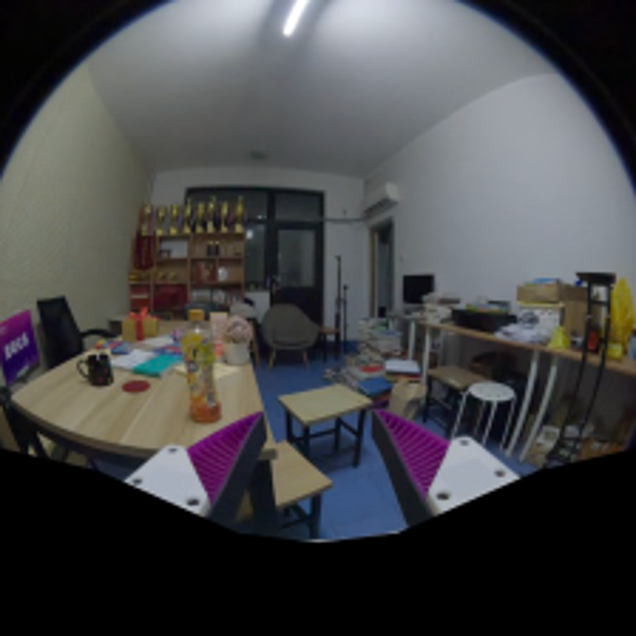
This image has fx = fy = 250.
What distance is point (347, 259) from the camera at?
approx. 4.27 meters
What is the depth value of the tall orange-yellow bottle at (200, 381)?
approx. 0.42 meters
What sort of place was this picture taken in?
It looks like a cluttered office or workroom with a blue floor and white walls.
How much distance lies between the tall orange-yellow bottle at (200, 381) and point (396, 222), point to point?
approx. 3.47 meters
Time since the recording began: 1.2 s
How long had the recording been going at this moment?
1.2 seconds
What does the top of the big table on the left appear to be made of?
It seems to be made of light wood or a wood-look laminate.
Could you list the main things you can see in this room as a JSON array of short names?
["table", "bottle", "dark mug", "flowers", "office chair", "grey armchair", "shelves", "trophies", "stools", "stacks of books", "monitor", "long desk", "air conditioner", "ceiling light", "gripper fingers"]
